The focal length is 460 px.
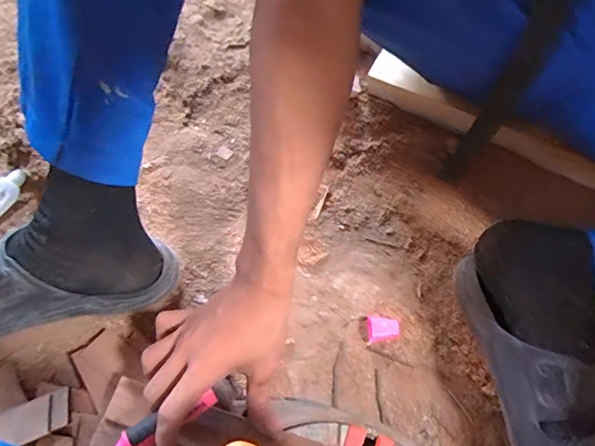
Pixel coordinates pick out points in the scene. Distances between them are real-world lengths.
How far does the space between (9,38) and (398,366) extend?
0.699 m

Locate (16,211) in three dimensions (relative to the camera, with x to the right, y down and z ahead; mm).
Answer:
(-343, -14, 558)

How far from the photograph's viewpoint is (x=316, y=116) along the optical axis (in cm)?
35.2

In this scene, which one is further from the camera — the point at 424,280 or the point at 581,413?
the point at 424,280

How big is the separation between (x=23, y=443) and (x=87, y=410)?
0.189 feet

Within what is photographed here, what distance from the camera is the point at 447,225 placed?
0.547 metres

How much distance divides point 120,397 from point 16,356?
158mm

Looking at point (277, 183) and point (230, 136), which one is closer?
point (277, 183)

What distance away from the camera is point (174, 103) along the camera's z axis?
0.621 meters

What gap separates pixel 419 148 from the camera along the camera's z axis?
1.871ft

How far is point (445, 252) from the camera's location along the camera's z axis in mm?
534

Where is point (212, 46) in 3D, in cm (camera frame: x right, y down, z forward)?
(-12.3, -25.5, 65.5)

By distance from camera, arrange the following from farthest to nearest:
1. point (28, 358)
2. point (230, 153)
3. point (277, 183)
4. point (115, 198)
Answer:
1. point (230, 153)
2. point (28, 358)
3. point (115, 198)
4. point (277, 183)

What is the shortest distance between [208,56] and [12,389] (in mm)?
474

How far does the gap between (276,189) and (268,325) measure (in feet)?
0.375

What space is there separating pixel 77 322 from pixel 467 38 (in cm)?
49.4

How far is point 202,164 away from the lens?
1.891 feet

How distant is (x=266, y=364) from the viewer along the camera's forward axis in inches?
15.40

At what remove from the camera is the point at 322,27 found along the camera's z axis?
33.1cm

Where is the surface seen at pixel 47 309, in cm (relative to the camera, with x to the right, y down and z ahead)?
(-25.1, 8.7, 45.8)

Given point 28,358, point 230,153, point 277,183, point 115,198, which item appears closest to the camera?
point 277,183

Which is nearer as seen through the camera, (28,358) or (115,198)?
(115,198)

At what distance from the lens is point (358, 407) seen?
472 millimetres
